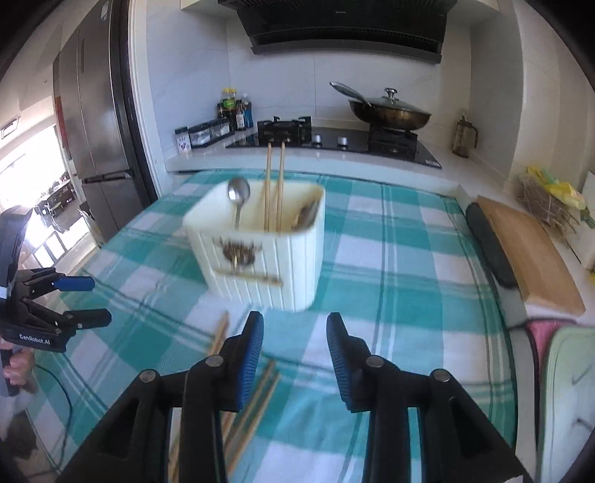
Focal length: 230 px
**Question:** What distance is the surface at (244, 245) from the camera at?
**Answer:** Somewhere near 0.232 m.

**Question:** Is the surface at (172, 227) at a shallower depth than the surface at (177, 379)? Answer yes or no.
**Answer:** no

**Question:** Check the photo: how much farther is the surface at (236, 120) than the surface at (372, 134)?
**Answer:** Depth difference is 0.296 m.

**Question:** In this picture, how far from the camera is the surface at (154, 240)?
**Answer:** 0.433 m or so.

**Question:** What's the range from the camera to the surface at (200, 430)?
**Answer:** Roughly 0.044 m from the viewpoint.

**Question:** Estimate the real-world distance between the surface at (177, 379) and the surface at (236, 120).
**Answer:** Roughly 1.210 m in a straight line.

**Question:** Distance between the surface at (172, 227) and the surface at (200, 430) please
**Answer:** My estimate is 0.507 m.

